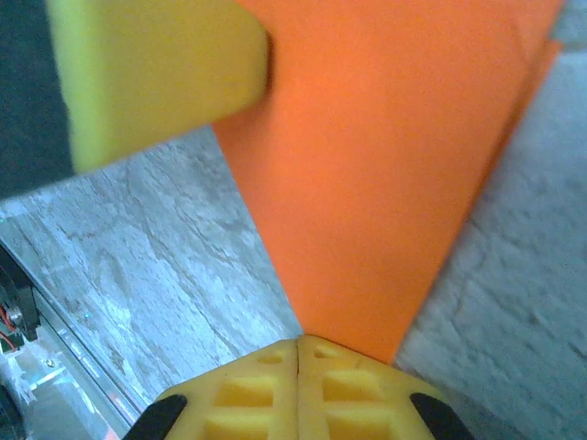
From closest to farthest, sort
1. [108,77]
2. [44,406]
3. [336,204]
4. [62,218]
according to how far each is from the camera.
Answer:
1. [108,77]
2. [336,204]
3. [62,218]
4. [44,406]

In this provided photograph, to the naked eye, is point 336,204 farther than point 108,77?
Yes

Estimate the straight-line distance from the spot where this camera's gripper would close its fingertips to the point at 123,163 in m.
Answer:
0.09

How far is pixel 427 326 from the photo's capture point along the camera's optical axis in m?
0.07

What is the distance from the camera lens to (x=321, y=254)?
8.0 cm

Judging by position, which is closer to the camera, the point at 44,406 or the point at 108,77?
the point at 108,77

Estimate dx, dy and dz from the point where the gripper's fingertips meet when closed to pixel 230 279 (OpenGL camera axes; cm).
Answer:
(-2.0, 1.8, -1.4)

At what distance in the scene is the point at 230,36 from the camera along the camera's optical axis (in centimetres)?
6.3

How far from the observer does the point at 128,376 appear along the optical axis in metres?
0.20

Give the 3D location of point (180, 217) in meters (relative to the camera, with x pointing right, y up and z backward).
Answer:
(-0.036, 0.001, -0.114)

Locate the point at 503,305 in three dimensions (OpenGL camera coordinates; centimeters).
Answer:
(3.5, -1.4, -6.0)

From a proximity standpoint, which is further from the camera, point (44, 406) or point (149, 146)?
point (44, 406)

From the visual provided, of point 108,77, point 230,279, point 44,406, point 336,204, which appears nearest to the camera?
point 108,77

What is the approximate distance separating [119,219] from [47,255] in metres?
0.12

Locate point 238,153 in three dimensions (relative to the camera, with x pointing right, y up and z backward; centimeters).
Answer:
(-1.4, 1.6, -8.8)

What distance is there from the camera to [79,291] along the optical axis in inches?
8.06

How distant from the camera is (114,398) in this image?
9.03 inches

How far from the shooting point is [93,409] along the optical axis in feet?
0.90

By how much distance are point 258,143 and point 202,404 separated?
55 millimetres

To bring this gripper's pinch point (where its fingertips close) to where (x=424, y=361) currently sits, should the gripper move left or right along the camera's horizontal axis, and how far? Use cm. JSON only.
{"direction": "right", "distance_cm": 2.6}

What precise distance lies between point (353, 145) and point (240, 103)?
0.077 ft

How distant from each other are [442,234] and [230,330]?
7.8 cm

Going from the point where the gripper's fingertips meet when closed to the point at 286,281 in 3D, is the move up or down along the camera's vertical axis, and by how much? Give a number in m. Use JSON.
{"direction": "up", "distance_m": 0.020}

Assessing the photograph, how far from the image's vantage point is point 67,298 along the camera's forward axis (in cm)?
22.6

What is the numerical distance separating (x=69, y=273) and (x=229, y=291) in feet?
0.49

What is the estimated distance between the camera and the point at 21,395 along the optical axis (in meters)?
0.53

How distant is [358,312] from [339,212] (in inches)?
0.90
